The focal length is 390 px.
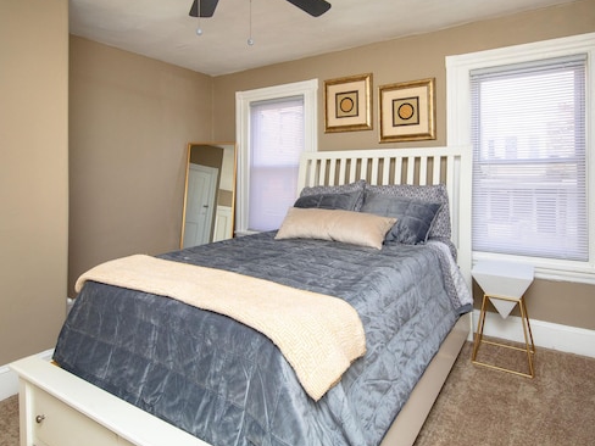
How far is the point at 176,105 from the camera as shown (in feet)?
13.4

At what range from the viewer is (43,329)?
99.3 inches

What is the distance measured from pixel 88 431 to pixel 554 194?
307 centimetres

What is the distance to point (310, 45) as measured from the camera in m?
3.42

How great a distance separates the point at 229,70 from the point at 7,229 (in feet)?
8.93

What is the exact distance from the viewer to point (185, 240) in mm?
4210

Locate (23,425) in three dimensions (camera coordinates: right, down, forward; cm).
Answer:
(-119, 88, 172)

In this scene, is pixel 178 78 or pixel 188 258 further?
pixel 178 78

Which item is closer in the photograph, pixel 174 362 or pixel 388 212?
pixel 174 362

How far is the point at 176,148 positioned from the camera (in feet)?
13.5

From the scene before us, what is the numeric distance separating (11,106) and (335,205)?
85.6 inches

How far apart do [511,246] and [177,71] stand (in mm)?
3591

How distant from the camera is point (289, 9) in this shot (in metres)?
2.66

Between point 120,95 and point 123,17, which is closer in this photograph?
point 123,17

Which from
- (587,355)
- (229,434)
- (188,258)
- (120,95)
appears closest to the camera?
(229,434)

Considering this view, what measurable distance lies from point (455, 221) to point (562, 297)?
0.90m

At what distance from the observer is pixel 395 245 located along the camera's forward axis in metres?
2.56

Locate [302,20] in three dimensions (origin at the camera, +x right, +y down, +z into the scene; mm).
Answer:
(42, -1530, 2861)

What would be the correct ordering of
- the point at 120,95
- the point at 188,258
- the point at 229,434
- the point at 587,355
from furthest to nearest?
the point at 120,95, the point at 587,355, the point at 188,258, the point at 229,434

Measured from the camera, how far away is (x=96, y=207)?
3.44m

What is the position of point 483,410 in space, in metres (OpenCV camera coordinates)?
(0.99, 1.00, 2.07)

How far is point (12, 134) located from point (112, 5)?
112 centimetres

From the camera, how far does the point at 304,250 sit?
7.85 ft
